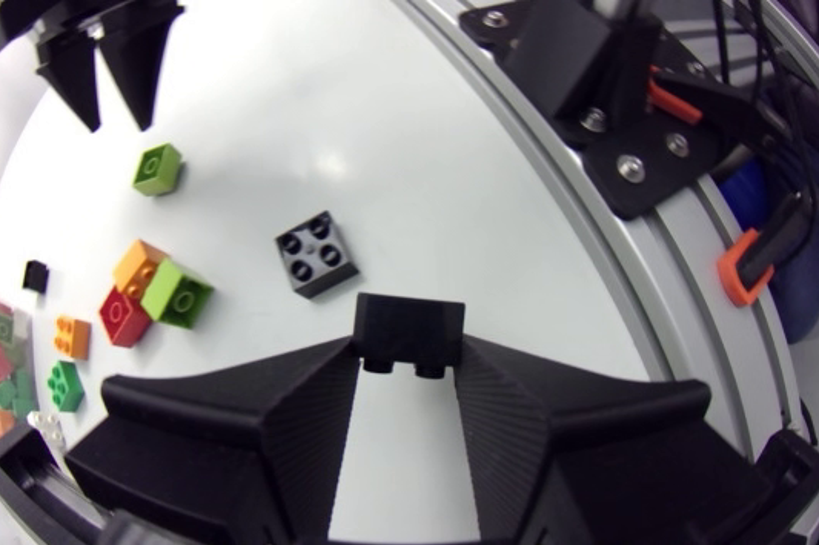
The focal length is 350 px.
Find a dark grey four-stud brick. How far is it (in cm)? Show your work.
Position in the image: (317, 252)
Edges: (298, 226), (330, 286)
Size in pixels = √((330 − 298)² + (286 − 226)²) = 68 px
Actual size ≈ 3.4 cm
Distance = focal length × actual size / size in pixels = 350 × 3.4 / 68 = 17.5 cm
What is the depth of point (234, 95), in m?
0.241
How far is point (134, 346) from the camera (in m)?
0.179
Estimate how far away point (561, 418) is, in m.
0.040
